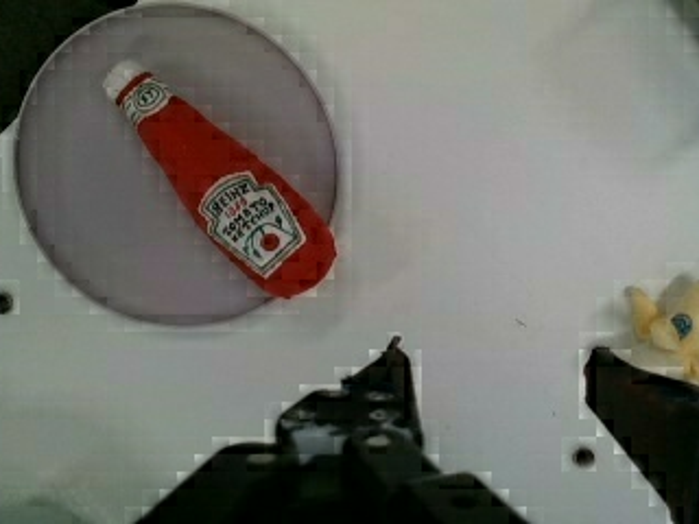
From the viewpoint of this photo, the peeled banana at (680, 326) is 518 millimeters away.
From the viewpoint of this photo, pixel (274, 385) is 521 millimeters away.
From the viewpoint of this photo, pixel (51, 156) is 507 millimeters away.
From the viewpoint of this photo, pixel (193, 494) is 96 millimeters away.
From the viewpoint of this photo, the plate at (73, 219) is 510 millimeters away.
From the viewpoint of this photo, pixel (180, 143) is 458 millimeters away.
